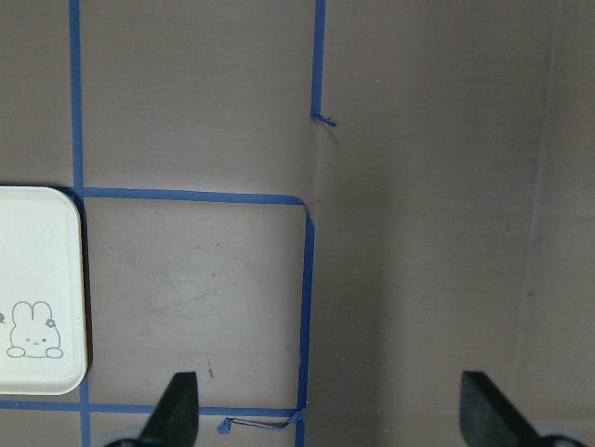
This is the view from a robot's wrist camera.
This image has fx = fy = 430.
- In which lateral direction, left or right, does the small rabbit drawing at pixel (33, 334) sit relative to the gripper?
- left
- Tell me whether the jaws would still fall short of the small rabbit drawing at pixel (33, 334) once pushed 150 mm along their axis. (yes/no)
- yes
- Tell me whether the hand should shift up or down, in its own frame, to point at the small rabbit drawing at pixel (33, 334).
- down
